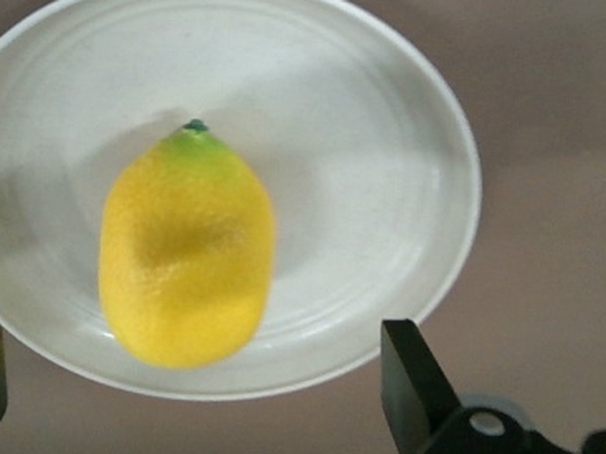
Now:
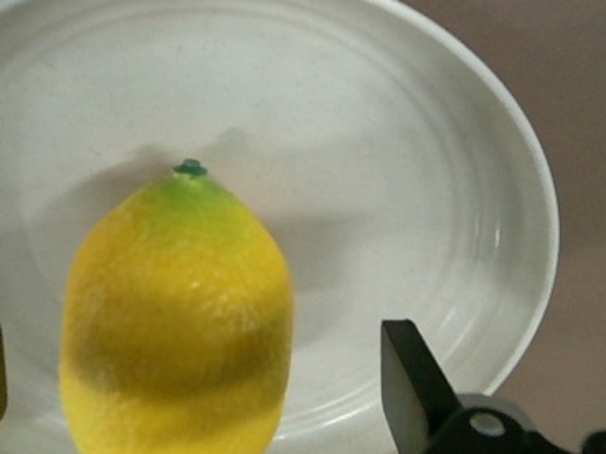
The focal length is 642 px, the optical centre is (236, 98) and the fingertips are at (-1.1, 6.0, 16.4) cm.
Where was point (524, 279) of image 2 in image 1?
[457, 214]
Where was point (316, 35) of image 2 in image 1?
[292, 25]
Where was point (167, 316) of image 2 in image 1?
[178, 231]
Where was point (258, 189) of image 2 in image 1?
[249, 142]
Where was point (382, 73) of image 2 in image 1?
[344, 54]
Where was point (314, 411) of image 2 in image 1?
[297, 325]
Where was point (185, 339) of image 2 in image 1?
[191, 249]
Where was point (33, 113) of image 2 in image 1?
[75, 84]
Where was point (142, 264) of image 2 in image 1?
[160, 195]
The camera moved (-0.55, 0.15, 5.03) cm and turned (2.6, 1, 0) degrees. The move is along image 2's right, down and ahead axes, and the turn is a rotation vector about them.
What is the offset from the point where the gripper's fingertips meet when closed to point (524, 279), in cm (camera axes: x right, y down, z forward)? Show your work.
Match in image 1: (457, 214)
Lens distortion: small
Corrected for the turn = (457, 214) rotated by (-2.6, -1, 0) degrees = (447, 244)
Shift in x = 447 - 524 = -77 px
Pixels from centre = 447 - 236 = 211 px
Depth = (focal length · move right - pixels from centre · move ahead) / shift = (642 · (-0.55) - 211 · 5.03) / (-77) = (-353.1 - 1061.33) / (-77) = -1414.43 / (-77) = 18.4 cm
Right of the camera = (x - centre x) · depth / focal length = (524 - 236) · 18.4 / 642 = 8.3 cm
Down from the camera = (y - centre y) · depth / focal length = (279 - 98) · 18.4 / 642 = 5.2 cm
From the fingertips = (right, down, depth) - fingertips = (8.3, 5.2, 18.4) - (-1.1, 6.0, 16.4) = (9.4, -0.8, 2.0) cm
Between the fingers? no
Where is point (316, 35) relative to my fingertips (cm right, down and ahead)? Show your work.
Match in image 1: (292, 25)
Lens distortion: small
Corrected for the turn = (292, 25) rotated by (-2.6, -1, 0) degrees = (281, 54)
Shift in x = 281 - 316 = -35 px
Pixels from centre = 281 - 236 = 45 px
Depth = (focal length · move right - pixels from centre · move ahead) / shift = (642 · (-0.55) - 45 · 5.03) / (-35) = (-353.1 - 226.35) / (-35) = -579.45 / (-35) = 16.6 cm
Right of the camera = (x - centre x) · depth / focal length = (316 - 236) · 16.6 / 642 = 2.1 cm
Down from the camera = (y - centre y) · depth / focal length = (35 - 98) · 16.6 / 642 = -1.6 cm
From the fingertips = (right, down, depth) - fingertips = (2.1, -1.6, 16.6) - (-1.1, 6.0, 16.4) = (3.2, -7.6, 0.2) cm
Between the fingers? no
